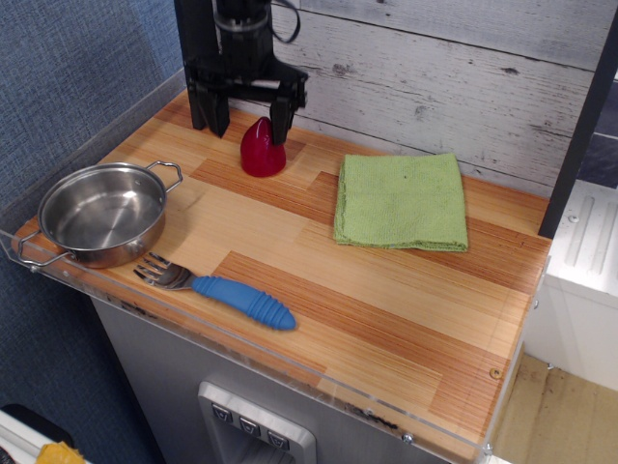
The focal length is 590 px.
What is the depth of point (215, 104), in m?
0.493
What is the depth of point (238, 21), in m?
0.432
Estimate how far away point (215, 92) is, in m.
0.488
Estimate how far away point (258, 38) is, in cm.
44.5
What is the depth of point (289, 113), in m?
0.482
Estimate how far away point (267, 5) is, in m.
0.429
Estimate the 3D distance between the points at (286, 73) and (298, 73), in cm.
1.0
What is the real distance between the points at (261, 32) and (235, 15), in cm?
2.8
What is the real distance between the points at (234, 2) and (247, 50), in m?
0.038
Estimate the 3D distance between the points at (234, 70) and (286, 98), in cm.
4.6
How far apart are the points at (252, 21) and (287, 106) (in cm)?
7.4
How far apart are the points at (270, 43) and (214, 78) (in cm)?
5.5
